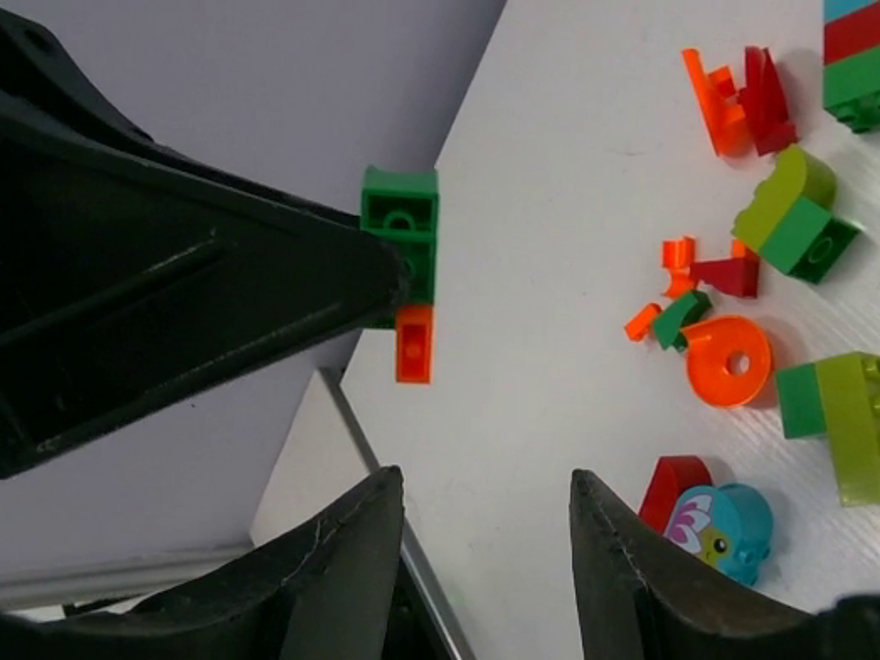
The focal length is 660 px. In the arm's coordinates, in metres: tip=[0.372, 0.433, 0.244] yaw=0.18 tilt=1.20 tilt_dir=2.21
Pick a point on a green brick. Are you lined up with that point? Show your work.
Green brick: at (810, 236)
Where the gripper would land if it went straight down: (852, 479)
Error right in the picture: about -0.011 m
Error up in the picture: about 0.107 m
Picture right, in the arm's axes = (cos(yaw), sin(yaw)) = (cos(0.18), sin(0.18)) = (0.984, 0.179)
Picture up, in the arm's axes = (-sin(yaw), cos(yaw)) = (-0.179, 0.984)
Move = error right * picture right + error up * picture up = -0.011 * (0.984, 0.179) + 0.107 * (-0.179, 0.984) = (-0.030, 0.103) m
Target = tip + move = (0.372, 0.433) + (-0.030, 0.103) = (0.342, 0.536) m
Distance to move = sqrt((-0.030)^2 + 0.103^2) = 0.107 m
Lined up (within 0.02 m)? 0.107 >= 0.02, so no
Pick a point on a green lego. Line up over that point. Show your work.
Green lego: at (877, 88)
Where the gripper would land if it went straight down: (852, 479)
Error right in the picture: about 0.022 m
Error up in the picture: about 0.161 m
Picture right, in the arm's axes = (cos(yaw), sin(yaw)) = (cos(0.18), sin(0.18)) = (0.984, 0.179)
Picture up, in the arm's axes = (-sin(yaw), cos(yaw)) = (-0.179, 0.984)
Move = error right * picture right + error up * picture up = 0.022 * (0.984, 0.179) + 0.161 * (-0.179, 0.984) = (-0.007, 0.162) m
Target = tip + move = (0.372, 0.433) + (-0.007, 0.162) = (0.365, 0.595) m
Distance to move = sqrt((-0.007)^2 + 0.162^2) = 0.162 m
Lined up to begin with (within 0.02 m)? 0.162 >= 0.02, so no
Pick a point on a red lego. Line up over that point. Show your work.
Red lego: at (877, 29)
Where the gripper would land if it went straight down: (852, 479)
Error right in the picture: about 0.023 m
Error up in the picture: about 0.185 m
Picture right, in the arm's axes = (cos(yaw), sin(yaw)) = (cos(0.18), sin(0.18)) = (0.984, 0.179)
Picture up, in the arm's axes = (-sin(yaw), cos(yaw)) = (-0.179, 0.984)
Move = error right * picture right + error up * picture up = 0.023 * (0.984, 0.179) + 0.185 * (-0.179, 0.984) = (-0.010, 0.186) m
Target = tip + move = (0.372, 0.433) + (-0.010, 0.186) = (0.362, 0.619) m
Distance to move = sqrt((-0.010)^2 + 0.186^2) = 0.186 m
Lined up to begin with (within 0.02 m)? 0.186 >= 0.02, so no
